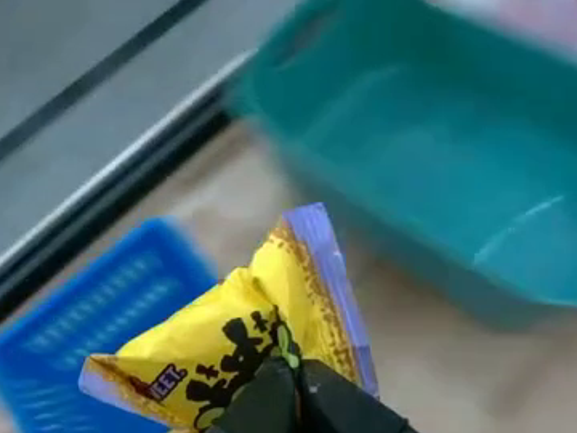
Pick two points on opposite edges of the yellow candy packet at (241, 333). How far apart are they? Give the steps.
Actual span ≈ 5.8 cm
Opposite edges: (83, 390), (351, 295)
Apparent span = sqrt((351 - 83)^2 + (390 - 295)^2) = 284 px
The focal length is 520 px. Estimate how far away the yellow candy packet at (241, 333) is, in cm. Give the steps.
Distance = focal length * actual span / apparent span = 520 * 5.8 / 284 = 10.6 cm
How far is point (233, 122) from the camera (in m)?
0.347
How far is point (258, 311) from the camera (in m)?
0.104
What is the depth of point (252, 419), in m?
0.076
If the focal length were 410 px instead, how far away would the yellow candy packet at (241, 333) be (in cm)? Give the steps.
Distance = focal length * actual span / apparent span = 410 * 5.8 / 284 = 8.4 cm
